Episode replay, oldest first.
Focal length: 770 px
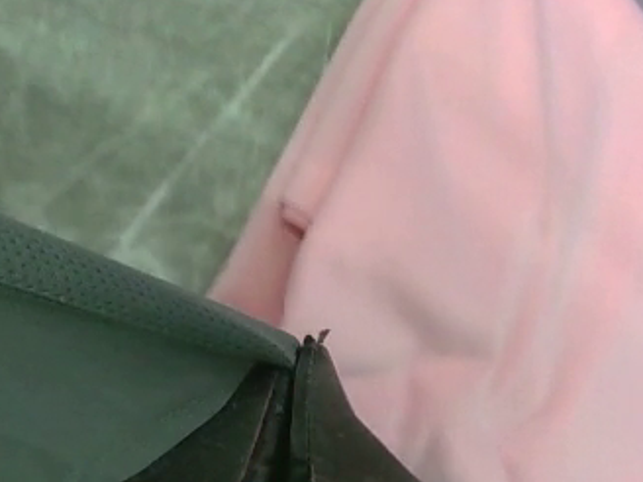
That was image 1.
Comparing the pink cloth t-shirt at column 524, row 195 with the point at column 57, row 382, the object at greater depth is the pink cloth t-shirt at column 524, row 195.
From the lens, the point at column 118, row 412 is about 19 cm away.
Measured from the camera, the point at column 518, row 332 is 28 cm away.
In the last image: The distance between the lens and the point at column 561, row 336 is 29 cm.
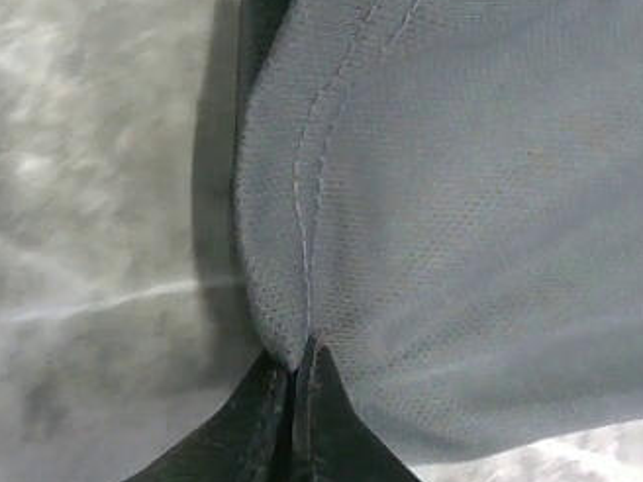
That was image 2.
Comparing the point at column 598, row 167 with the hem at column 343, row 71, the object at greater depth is the point at column 598, row 167.
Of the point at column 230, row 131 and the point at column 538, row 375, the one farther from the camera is the point at column 538, row 375.
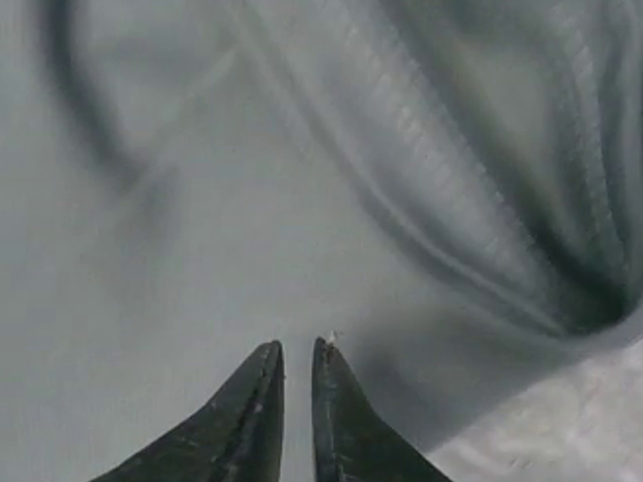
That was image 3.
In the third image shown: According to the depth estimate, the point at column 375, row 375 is 18 cm from the camera.
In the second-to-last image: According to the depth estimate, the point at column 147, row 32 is 12 cm from the camera.
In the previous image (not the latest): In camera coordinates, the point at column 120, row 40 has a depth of 12 cm.
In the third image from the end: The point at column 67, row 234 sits 22 cm from the camera.
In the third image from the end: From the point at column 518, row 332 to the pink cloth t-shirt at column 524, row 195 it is 5 cm.
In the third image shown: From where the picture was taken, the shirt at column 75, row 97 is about 18 cm away.
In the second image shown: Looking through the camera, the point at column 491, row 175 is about 15 cm away.
